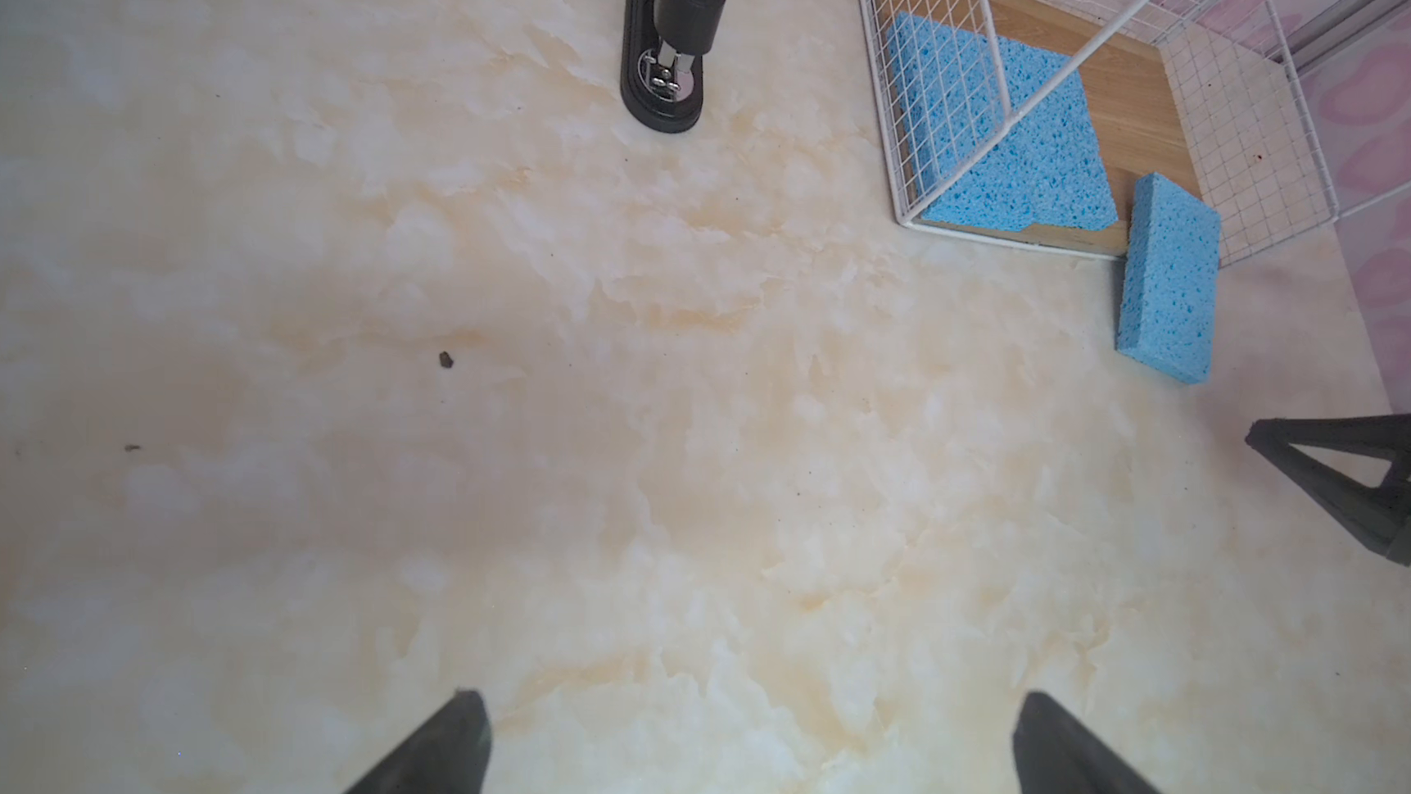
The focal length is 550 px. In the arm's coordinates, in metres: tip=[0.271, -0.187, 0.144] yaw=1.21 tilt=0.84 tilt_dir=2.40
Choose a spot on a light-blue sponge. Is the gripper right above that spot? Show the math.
Light-blue sponge: pixel (1173, 233)
Going straight down, the gripper lands at: (609, 651)
Error right in the picture ≈ 0.364 m
Error up in the picture ≈ 0.239 m
Picture right, in the arm's axes = (cos(yaw), sin(yaw)) = (cos(1.21), sin(1.21)) = (0.353, 0.936)
Picture up, in the arm's axes = (-sin(yaw), cos(yaw)) = (-0.936, 0.353)
Move = error right × picture right + error up × picture up = 0.364 × (0.353, 0.936) + 0.239 × (-0.936, 0.353) = (-0.095, 0.425) m
Target = tip + move = (0.271, -0.187) + (-0.095, 0.425) = (0.176, 0.238) m
Length of the move = √((-0.095)² + 0.425²) = 0.435 m
Lined up (within 0.02 m)? 0.435 ≥ 0.02, so no
